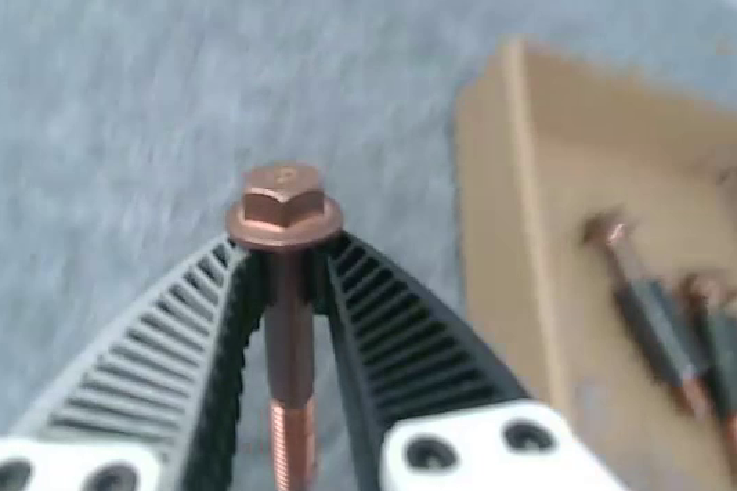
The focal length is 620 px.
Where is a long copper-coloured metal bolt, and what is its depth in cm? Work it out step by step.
Position in the image: (649, 311)
Edges: (631, 325), (673, 303)
Span in the image = √((673 − 631)² + (325 − 303)²) = 47 px
True span ≈ 1.6 cm
Depth = focal length × true span ÷ span in the image = 620 × 1.6 ÷ 47 = 21.1 cm
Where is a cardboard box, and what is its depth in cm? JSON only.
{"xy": [563, 141], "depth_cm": 24.3}
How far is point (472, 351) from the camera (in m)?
0.091
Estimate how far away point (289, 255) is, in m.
0.116
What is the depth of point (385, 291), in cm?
10.5
